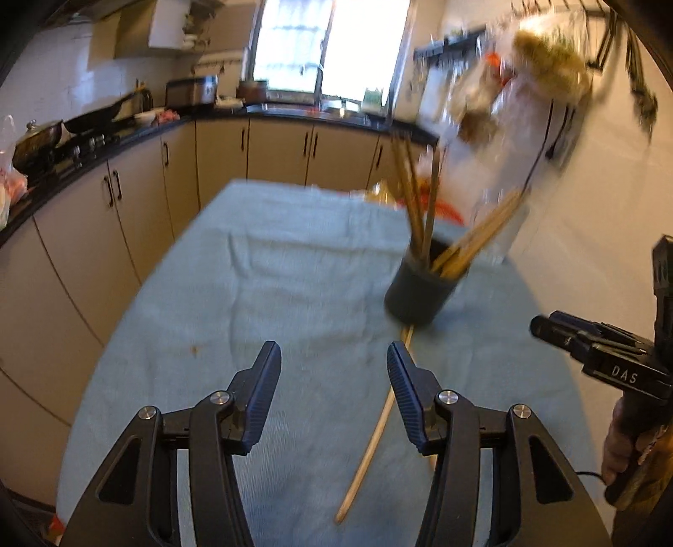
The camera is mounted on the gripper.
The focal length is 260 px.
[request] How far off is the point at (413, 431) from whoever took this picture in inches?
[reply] Looking through the camera, the point at (413, 431) is about 2.9 inches away.
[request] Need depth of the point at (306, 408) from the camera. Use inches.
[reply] The distance from the camera to the point at (306, 408) comes out to 8.9 inches.
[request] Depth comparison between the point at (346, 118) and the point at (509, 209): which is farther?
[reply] Of the point at (346, 118) and the point at (509, 209), the more remote from the camera is the point at (346, 118).
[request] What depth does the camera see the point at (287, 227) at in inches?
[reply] The camera sees the point at (287, 227) at a depth of 17.5 inches.
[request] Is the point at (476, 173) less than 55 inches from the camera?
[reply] Yes.
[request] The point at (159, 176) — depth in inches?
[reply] The camera is separated from the point at (159, 176) by 39.4 inches.
